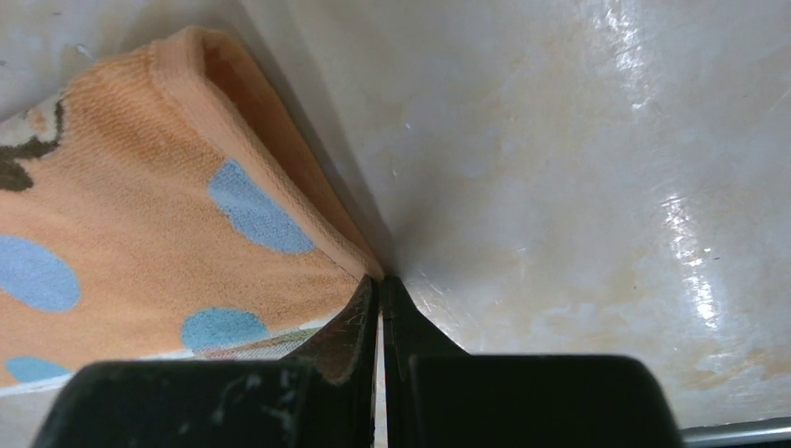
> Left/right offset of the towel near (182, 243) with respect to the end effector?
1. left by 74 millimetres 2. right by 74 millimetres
1.
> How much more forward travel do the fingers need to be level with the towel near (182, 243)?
10 millimetres.
